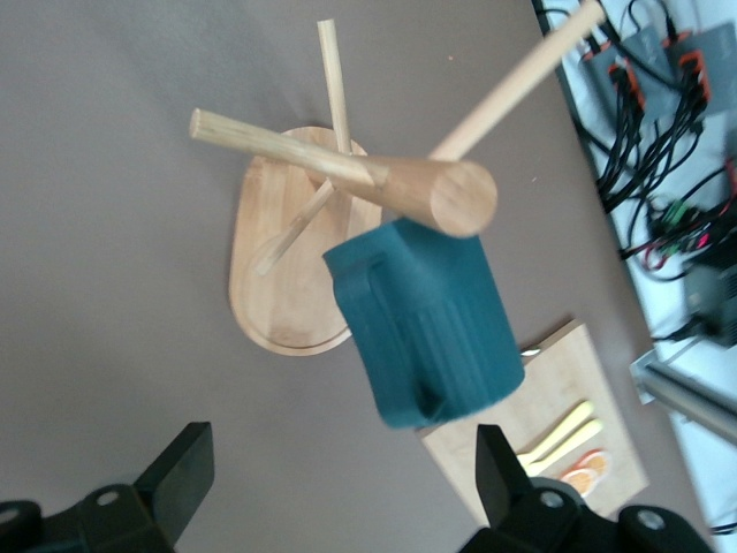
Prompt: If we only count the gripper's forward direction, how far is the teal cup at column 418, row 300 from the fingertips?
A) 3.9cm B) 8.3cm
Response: A

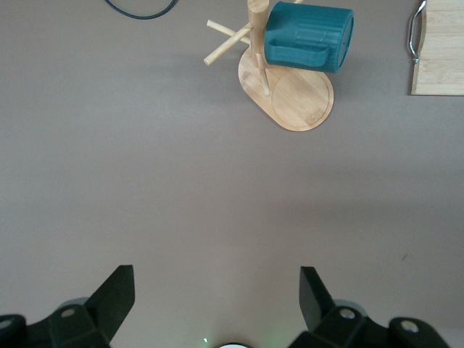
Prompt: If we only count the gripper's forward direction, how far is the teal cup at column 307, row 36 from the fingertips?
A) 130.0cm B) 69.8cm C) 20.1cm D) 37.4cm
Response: C

